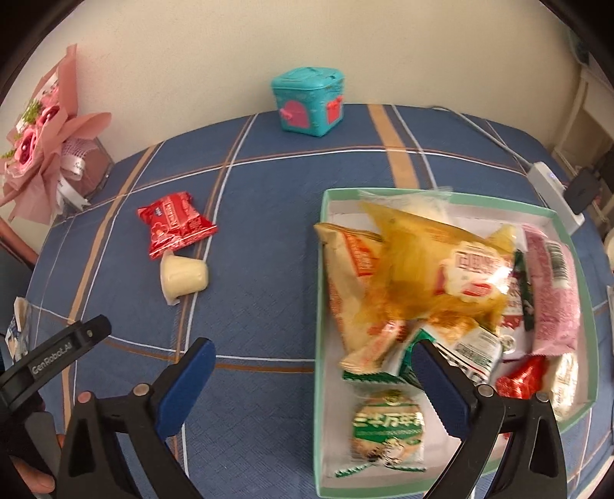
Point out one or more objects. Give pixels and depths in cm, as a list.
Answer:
- green box (321, 269): 15.8 cm
- jelly cup (184, 276): 17.4 cm
- red packet (174, 224): 19.5 cm

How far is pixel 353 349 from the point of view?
12.3 centimetres

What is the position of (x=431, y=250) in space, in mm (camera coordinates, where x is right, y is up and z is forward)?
(54, 9, 95)

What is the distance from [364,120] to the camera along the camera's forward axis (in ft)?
0.949

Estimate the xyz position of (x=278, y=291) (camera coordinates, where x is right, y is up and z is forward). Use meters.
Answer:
(-0.026, -0.017, 0.187)

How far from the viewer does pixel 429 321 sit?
0.125m

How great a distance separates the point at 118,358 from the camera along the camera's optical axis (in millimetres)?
171

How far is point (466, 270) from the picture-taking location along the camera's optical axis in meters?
0.092

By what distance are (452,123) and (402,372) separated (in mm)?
381

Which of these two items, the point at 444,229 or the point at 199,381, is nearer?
the point at 199,381

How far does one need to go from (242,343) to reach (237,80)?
38.9 centimetres

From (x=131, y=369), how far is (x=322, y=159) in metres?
0.305

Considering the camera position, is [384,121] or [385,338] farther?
[384,121]

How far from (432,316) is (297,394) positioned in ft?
0.345

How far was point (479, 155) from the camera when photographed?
0.785 feet

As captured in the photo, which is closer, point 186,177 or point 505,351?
point 505,351

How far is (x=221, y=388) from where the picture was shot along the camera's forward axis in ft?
0.514

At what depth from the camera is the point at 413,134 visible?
262 millimetres
